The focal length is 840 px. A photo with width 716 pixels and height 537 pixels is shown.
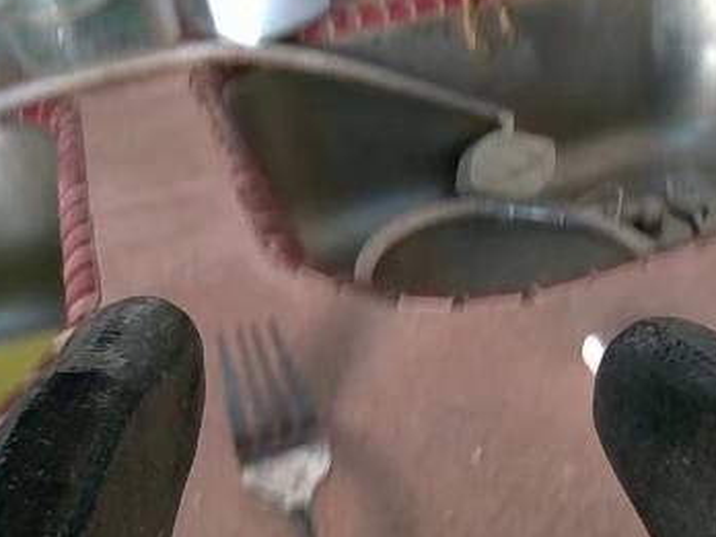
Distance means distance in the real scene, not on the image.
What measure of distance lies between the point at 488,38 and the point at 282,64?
0.486 ft

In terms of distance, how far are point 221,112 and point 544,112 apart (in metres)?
0.270

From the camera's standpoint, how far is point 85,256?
328mm

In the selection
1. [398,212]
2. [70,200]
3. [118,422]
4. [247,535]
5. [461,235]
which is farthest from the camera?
[398,212]

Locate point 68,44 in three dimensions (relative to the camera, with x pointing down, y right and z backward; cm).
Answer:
(-12.7, -16.3, -46.4)

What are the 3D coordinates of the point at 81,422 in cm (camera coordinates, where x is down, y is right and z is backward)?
(1.4, -2.4, -7.2)

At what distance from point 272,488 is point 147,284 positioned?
0.120 metres

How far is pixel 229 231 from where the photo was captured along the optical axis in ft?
1.070

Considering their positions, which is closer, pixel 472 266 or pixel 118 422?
pixel 118 422

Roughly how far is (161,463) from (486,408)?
0.481ft

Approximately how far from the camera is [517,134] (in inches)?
23.73

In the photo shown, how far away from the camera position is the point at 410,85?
0.555 m

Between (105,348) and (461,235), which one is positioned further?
(461,235)

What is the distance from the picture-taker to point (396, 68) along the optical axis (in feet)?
1.831

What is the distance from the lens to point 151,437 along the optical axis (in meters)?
0.082

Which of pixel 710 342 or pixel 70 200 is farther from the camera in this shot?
pixel 70 200

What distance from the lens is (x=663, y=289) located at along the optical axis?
0.252 metres

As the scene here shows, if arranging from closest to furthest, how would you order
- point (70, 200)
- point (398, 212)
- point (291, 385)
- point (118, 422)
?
point (118, 422), point (291, 385), point (70, 200), point (398, 212)

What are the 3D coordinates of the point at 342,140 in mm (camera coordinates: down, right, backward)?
(-87, -11, -564)

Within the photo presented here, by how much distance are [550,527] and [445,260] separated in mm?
329

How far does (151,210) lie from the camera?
353mm

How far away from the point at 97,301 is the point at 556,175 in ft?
1.328

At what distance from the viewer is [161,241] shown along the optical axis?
1.071 feet
